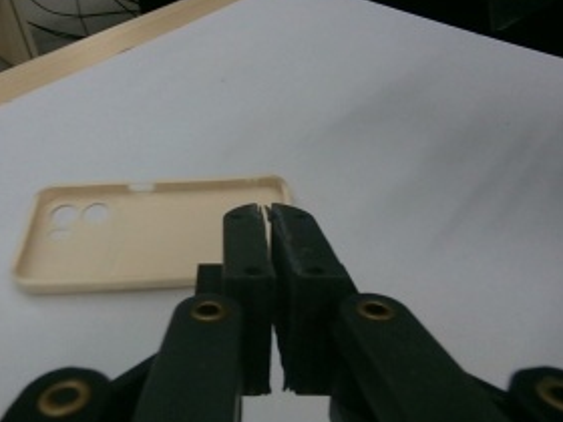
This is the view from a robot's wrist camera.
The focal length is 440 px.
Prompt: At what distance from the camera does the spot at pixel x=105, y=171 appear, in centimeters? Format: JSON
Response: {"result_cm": 31}

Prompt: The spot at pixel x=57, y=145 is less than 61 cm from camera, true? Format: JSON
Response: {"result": true}

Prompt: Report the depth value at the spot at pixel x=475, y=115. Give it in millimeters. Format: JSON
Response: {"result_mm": 382}

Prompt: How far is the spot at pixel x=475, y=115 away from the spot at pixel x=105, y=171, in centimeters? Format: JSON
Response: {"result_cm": 30}

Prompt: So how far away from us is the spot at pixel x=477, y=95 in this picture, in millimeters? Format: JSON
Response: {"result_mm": 403}

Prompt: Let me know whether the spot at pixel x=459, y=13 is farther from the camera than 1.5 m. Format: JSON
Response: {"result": false}

